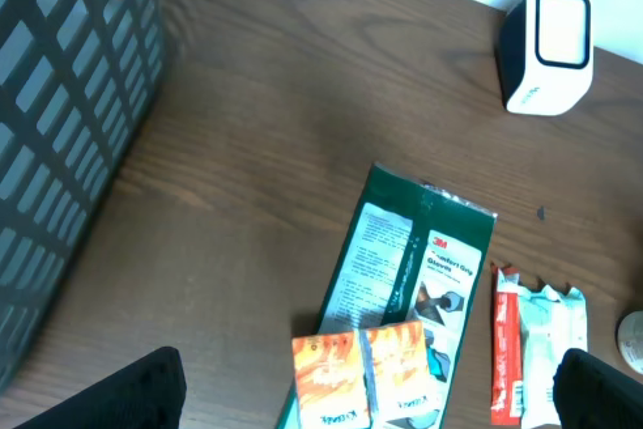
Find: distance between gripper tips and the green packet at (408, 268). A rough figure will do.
Estimated at 31 cm.
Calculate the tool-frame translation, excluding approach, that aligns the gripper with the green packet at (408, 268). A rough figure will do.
It's 4 cm right and 15 cm down in the gripper's frame.
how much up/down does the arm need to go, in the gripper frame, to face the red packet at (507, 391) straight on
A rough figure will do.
Approximately 24 cm down.
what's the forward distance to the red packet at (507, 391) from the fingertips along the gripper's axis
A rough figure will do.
Estimated 22 cm.
